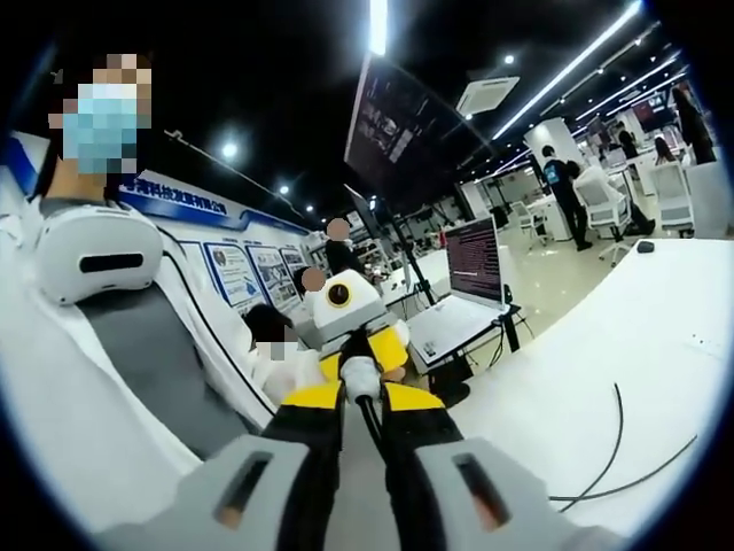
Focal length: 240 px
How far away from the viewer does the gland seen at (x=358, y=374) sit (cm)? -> roughly 12.4 centimetres
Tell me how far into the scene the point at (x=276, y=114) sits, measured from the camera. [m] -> roughly 2.167 metres
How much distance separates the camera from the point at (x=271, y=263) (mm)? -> roughly 3164 millimetres
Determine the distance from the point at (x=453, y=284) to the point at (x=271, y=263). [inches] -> roughly 111.5 inches
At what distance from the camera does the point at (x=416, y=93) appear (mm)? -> roughly 387 millimetres
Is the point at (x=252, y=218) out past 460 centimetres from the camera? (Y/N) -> N
